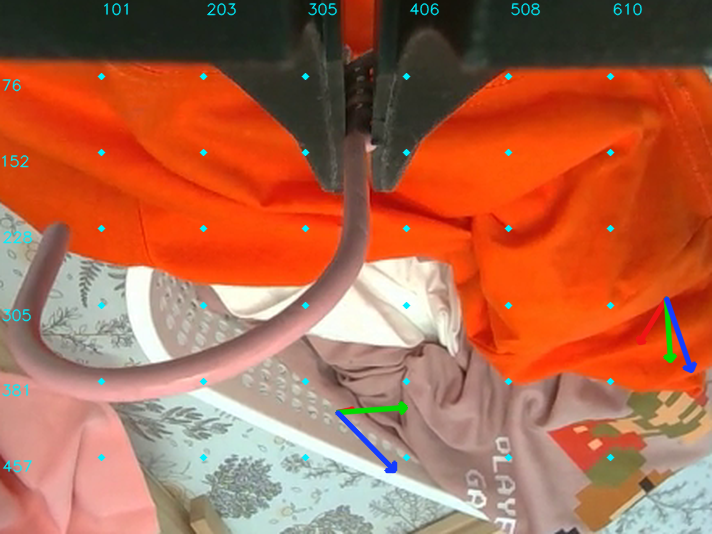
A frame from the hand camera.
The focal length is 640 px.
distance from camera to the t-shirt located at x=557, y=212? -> 26.8 cm.
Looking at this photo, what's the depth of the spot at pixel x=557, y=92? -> 25.8 cm.
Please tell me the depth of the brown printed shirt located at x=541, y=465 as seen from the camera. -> 38.8 cm.
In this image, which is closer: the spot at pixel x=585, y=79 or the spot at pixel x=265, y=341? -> The spot at pixel x=265, y=341.
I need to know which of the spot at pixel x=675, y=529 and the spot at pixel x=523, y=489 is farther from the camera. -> The spot at pixel x=675, y=529.
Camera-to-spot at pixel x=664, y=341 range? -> 31.5 cm.
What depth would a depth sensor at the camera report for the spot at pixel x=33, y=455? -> 35.8 cm.
